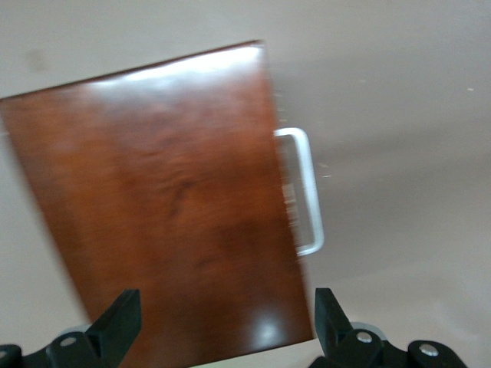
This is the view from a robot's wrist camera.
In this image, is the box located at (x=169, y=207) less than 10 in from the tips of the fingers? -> Yes.
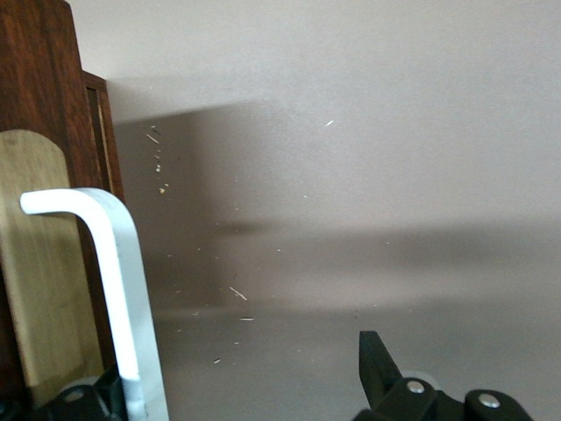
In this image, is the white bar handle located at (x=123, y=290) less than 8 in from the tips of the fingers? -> Yes.
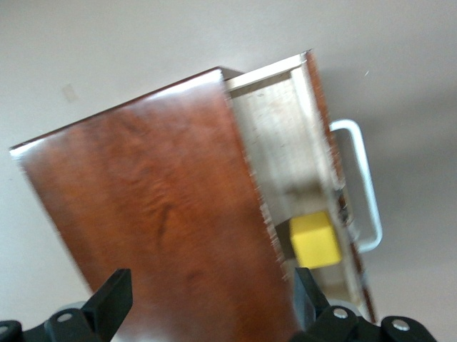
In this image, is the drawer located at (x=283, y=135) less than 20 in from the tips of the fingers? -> Yes.
